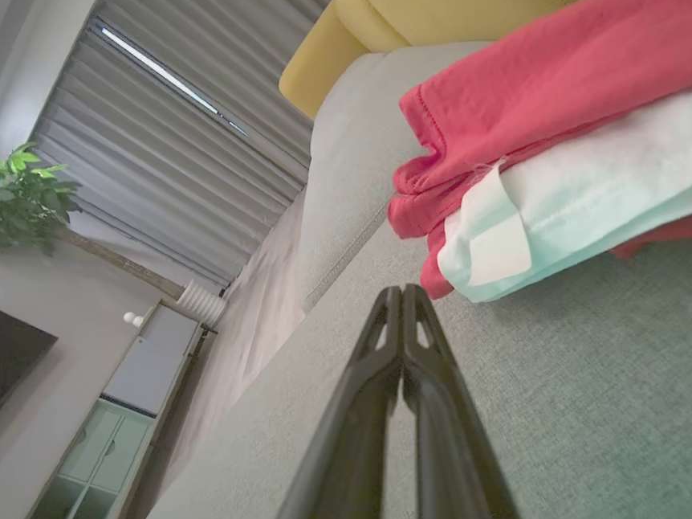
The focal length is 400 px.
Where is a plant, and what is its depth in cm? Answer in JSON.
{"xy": [15, 198], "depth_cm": 257.3}
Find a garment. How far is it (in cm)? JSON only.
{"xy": [606, 82], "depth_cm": 14.4}
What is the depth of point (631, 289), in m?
0.156
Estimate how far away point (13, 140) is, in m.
3.144
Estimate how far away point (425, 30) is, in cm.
103.8
